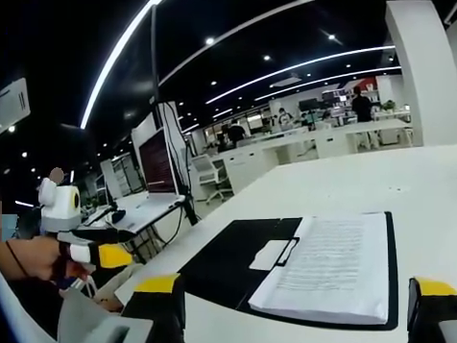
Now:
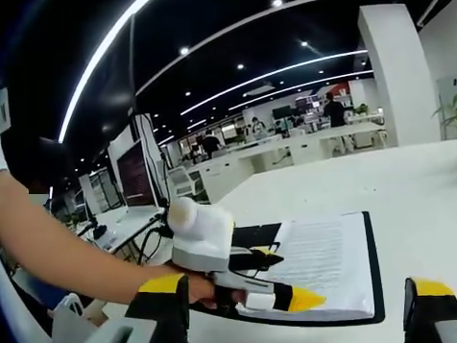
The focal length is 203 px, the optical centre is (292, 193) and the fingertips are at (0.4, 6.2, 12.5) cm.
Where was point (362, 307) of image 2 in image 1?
[376, 312]
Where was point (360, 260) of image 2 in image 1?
[378, 263]
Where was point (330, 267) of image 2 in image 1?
[348, 268]
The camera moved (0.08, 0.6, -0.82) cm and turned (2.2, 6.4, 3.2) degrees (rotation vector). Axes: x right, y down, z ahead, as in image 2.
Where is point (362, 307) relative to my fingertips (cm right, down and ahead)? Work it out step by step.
Same point in image 1: (376, 312)
Lens distortion: too large to triangulate
Depth ≈ 23.2 cm
Right of the camera ≈ 9.4 cm
Down from the camera ≈ 15.4 cm
Offset = (right, down, depth) - fingertips = (9.4, 15.4, 23.2) - (0.4, 6.2, 12.5) = (9.0, 9.2, 10.7) cm
Would the fingertips close on that exact spot? no
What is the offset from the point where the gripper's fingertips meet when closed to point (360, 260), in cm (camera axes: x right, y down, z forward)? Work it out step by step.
Same point in image 1: (378, 263)
Lens distortion: too large to triangulate
Depth ≈ 32.5 cm
Right of the camera ≈ 11.7 cm
Down from the camera ≈ 11.7 cm
Offset = (right, down, depth) - fingertips = (11.7, 11.7, 32.5) - (0.4, 6.2, 12.5) = (11.3, 5.5, 20.0) cm
Would the fingertips close on that exact spot? no
